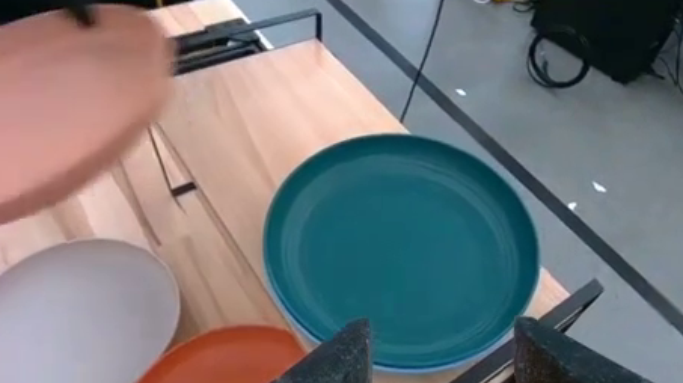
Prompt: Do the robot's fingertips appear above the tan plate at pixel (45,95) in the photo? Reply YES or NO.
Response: NO.

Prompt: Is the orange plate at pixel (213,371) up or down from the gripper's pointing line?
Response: Go down.

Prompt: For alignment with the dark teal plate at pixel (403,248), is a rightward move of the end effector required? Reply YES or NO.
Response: NO.

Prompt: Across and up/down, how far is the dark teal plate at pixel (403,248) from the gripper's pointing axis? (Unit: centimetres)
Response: Move 1.3 cm left and 6.8 cm down.

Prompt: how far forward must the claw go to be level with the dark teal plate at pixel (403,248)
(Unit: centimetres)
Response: 24.1 cm forward.

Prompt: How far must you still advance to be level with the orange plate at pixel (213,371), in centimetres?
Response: 28.7 cm along the approach axis.

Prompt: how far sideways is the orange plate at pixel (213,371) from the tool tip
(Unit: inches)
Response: Close to 7.4 in left.

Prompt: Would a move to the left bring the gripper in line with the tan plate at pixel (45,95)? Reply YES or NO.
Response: YES.

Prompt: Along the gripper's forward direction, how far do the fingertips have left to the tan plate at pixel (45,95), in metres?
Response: Looks like 0.242 m.

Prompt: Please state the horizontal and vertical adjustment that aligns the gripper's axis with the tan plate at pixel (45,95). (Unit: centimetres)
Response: It's 25.0 cm left and 3.9 cm up in the gripper's frame.

